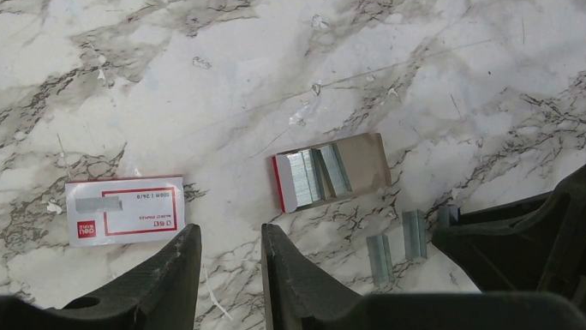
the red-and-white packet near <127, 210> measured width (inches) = 1.5
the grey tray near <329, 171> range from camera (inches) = 9.8
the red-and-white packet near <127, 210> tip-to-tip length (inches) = 2.7
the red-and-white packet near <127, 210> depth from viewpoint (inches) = 8.8
